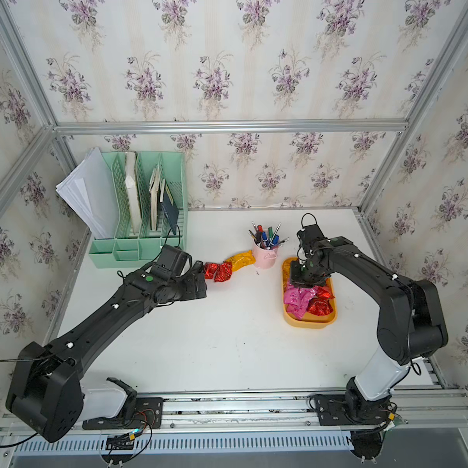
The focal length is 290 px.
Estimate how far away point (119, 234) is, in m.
1.067
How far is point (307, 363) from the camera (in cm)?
84.3
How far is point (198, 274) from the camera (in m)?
0.768
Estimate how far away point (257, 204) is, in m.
1.273
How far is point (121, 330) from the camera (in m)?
0.515
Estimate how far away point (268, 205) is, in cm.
128.2
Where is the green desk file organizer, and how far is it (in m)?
(149, 192), 0.999 m
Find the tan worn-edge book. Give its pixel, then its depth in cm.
(153, 188), 100.1 cm
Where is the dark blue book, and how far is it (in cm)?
(169, 204), 112.7 cm
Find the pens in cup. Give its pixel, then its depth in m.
(269, 240), 1.014 m
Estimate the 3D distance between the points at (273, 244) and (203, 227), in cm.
31.3
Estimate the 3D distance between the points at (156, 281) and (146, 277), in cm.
2.3
